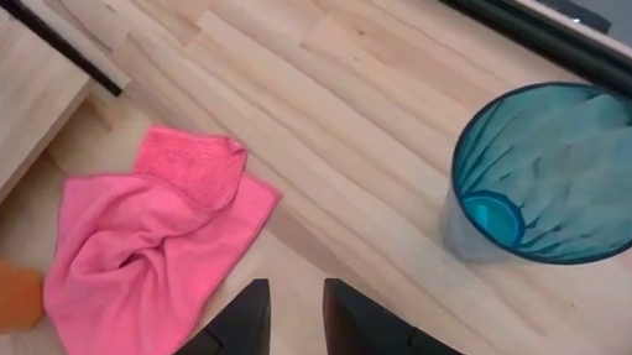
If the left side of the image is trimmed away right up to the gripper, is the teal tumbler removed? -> no
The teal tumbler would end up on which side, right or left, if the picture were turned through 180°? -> left
